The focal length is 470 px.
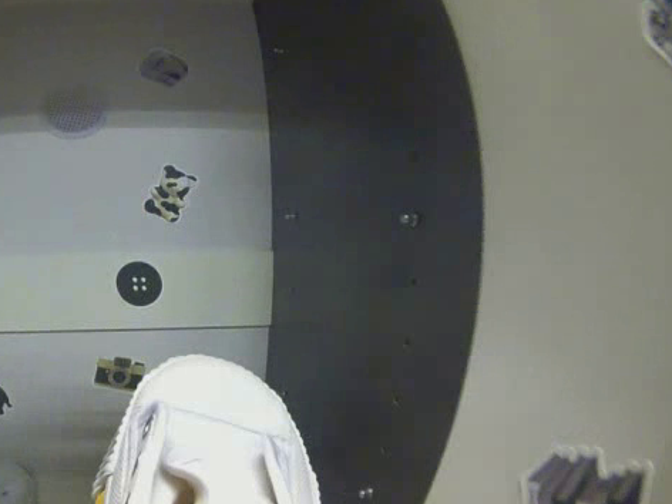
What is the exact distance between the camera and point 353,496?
0.809ft

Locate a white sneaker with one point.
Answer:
(225, 493)

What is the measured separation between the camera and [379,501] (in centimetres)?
22.3

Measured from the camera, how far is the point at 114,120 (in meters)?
0.342

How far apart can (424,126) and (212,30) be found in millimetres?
273

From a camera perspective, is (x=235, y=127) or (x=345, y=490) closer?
(x=345, y=490)

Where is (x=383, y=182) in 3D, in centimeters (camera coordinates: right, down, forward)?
(2.7, -4.1, 24.4)

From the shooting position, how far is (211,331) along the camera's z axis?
0.376m

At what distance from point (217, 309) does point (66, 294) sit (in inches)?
5.00

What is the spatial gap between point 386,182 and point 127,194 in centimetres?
21.7

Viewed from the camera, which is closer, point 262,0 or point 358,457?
point 358,457

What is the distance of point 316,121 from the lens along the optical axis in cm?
31.0

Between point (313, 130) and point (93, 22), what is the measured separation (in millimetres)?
230

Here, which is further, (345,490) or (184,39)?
(184,39)

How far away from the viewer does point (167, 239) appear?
0.360 metres

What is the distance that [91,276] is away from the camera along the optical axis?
334 mm

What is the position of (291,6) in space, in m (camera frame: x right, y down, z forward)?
(-0.008, -0.217, 0.317)

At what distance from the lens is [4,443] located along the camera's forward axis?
0.298 metres
